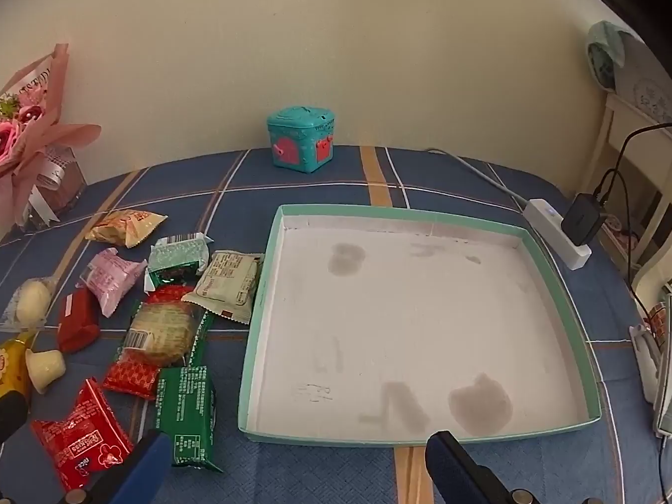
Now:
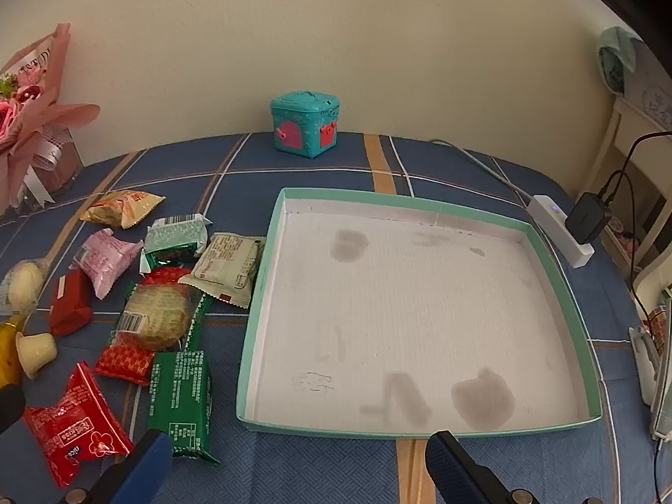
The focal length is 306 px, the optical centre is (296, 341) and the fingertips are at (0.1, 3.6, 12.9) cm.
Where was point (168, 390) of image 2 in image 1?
[173, 404]
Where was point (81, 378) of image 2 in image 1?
[89, 392]
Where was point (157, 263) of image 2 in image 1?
[161, 281]
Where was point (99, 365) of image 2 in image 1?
[106, 380]
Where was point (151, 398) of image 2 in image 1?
[157, 412]
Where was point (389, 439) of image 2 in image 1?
[387, 447]
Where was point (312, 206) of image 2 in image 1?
[309, 221]
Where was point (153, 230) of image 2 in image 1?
[156, 249]
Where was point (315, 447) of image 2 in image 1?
[315, 456]
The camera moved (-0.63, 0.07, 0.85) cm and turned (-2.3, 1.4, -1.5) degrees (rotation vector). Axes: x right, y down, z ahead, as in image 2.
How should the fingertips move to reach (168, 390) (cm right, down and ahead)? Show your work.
Match in image 1: (173, 404)
Lens distortion: small
Corrected for the turn = (173, 404) rotated by (2.3, -1.4, 1.5) degrees = (164, 389)
Disparity in x = 164 − 168 = -4 px, too small to triangulate
Estimated depth ≈ 18.6 cm
Right of the camera ≈ -8.3 cm
Down from the camera ≈ 3.2 cm
Offset = (right, down, depth) − fingertips = (-8.3, 3.2, 18.6) − (0.1, 3.6, 12.9) = (-8.4, -0.4, 5.7) cm
Between the fingers? no
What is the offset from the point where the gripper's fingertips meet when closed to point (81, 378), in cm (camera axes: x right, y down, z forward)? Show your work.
Match in image 1: (89, 392)
Lens distortion: too large to triangulate
Estimated depth ≈ 18.0 cm
Right of the camera ≈ -15.5 cm
Down from the camera ≈ 2.6 cm
Offset = (right, down, depth) − fingertips = (-15.5, 2.6, 18.0) − (0.1, 3.6, 12.9) = (-15.6, -1.0, 5.1) cm
Between the fingers? no
